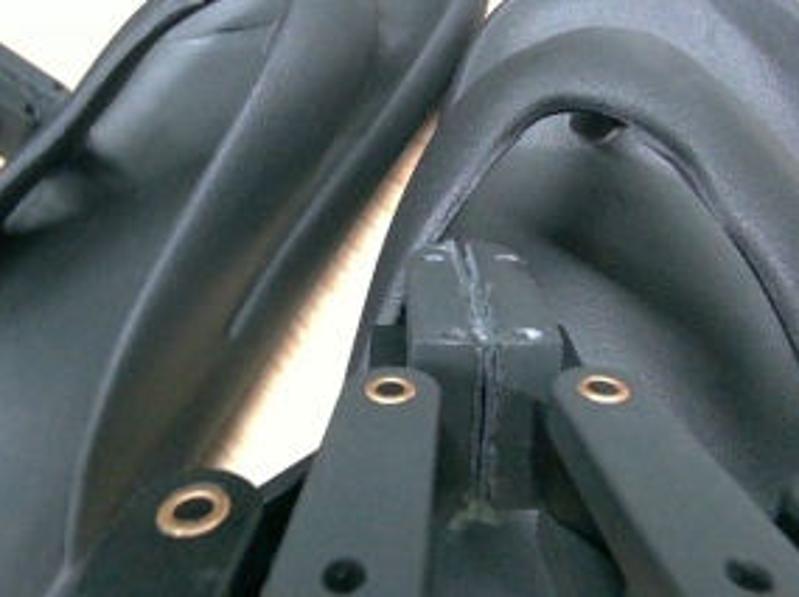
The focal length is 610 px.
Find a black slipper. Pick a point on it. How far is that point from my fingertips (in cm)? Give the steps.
Where the fingertips would meet: at (459, 295), depth: about 11.2 cm
Black slipper: at (96, 306), depth: about 16.7 cm
Ahead = object depth - fingertip depth = 16.7 - 11.2 = 5.5 cm
Right of the fingertips: about -9.5 cm
Down from the fingertips: about 0.6 cm
Straight-line distance = sqrt(ahead^2 + right^2 + down^2) = sqrt(5.5^2 + (-9.5)^2 + 0.6^2) = 11.0 cm
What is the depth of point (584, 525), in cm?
6.7
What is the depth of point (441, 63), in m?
0.189
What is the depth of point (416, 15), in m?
0.192
